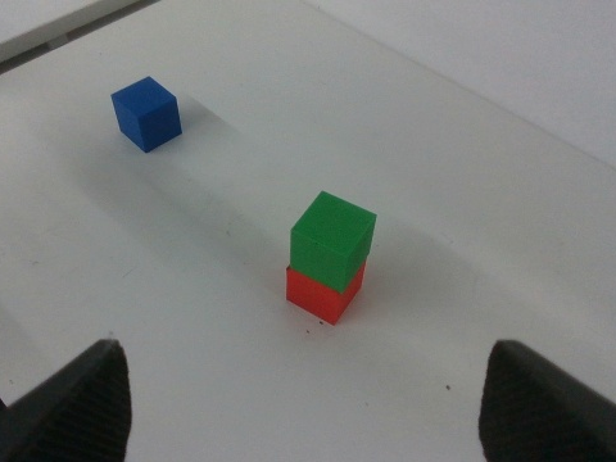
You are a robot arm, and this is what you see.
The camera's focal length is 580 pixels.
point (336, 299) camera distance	47.9 cm
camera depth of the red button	not visible
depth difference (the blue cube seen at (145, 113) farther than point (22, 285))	8.6 cm
